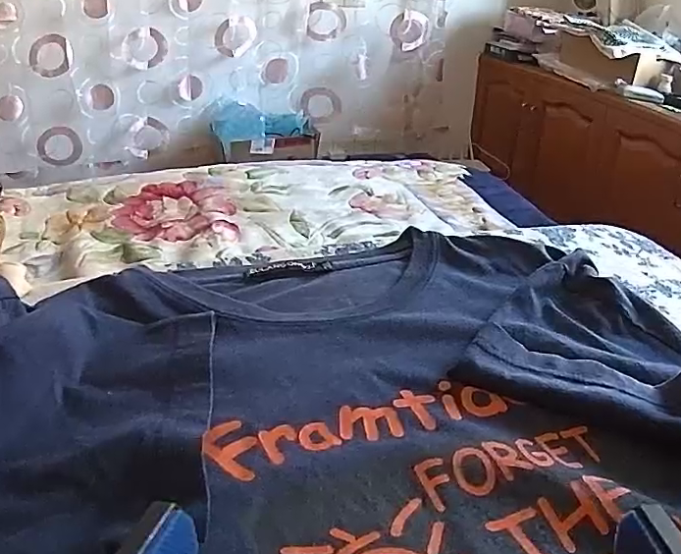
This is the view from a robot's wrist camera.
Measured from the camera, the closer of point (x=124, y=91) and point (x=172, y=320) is point (x=172, y=320).
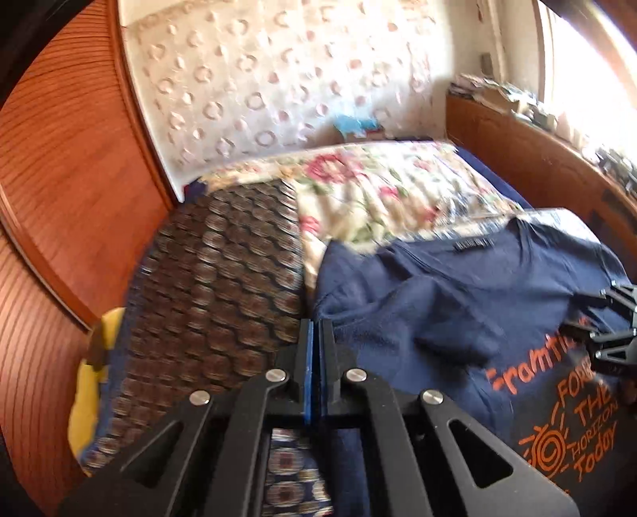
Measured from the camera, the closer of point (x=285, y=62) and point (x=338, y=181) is point (x=338, y=181).
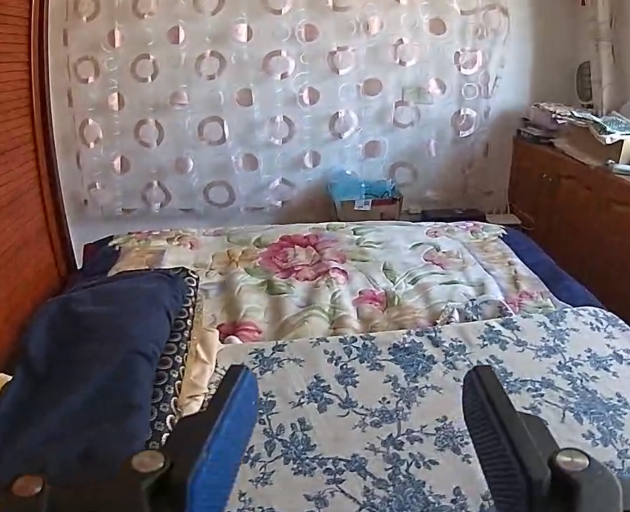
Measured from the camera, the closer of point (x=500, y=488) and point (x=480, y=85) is point (x=500, y=488).
